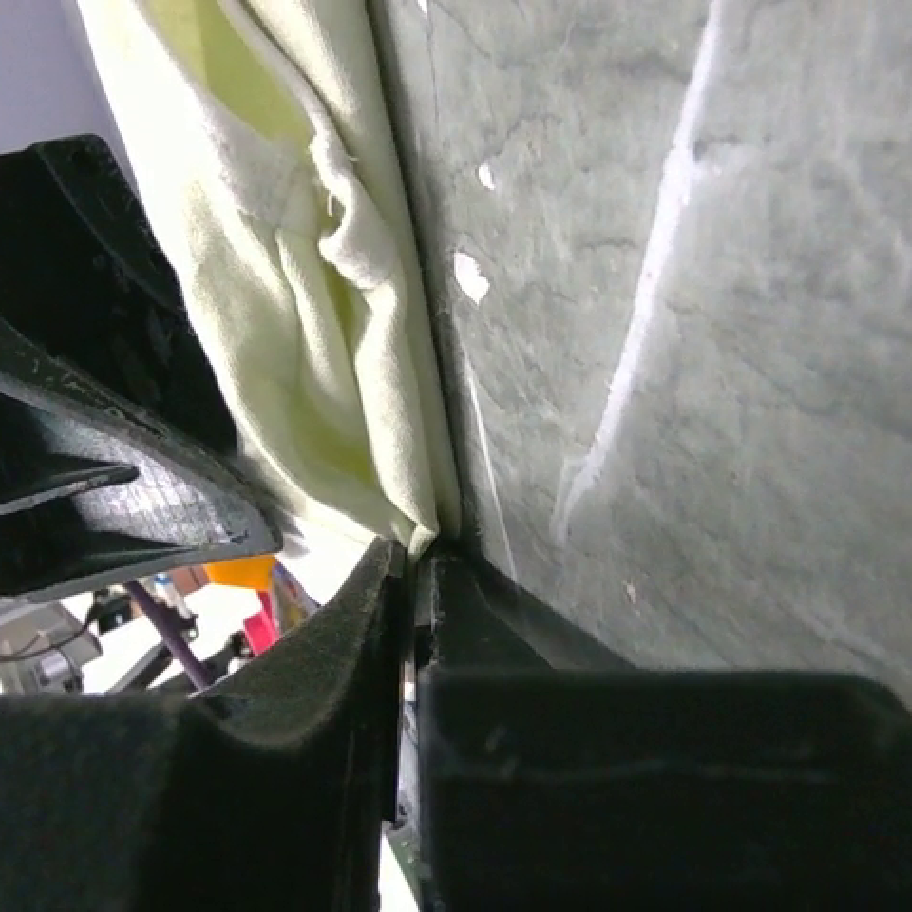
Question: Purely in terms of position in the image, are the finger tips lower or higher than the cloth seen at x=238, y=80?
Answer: The finger tips are lower in the image.

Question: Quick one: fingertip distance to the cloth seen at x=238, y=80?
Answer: My estimate: 8.3 centimeters.

